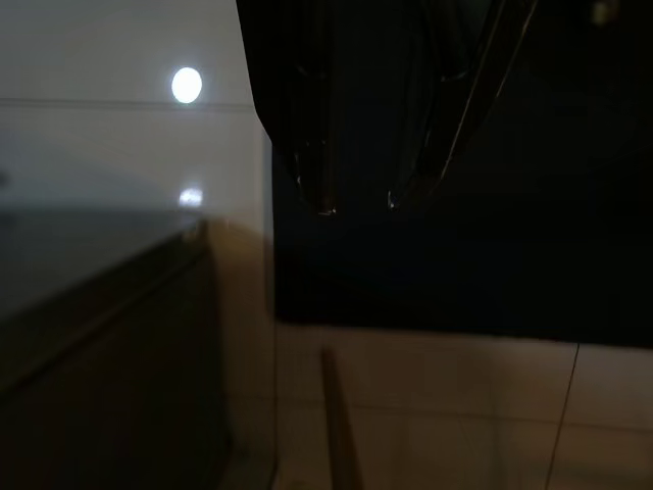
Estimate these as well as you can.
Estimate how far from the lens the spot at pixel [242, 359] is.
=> approximately 756 mm
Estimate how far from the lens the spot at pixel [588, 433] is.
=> approximately 763 mm
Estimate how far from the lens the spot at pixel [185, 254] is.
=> approximately 574 mm
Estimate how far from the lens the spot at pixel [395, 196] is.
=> approximately 98 mm
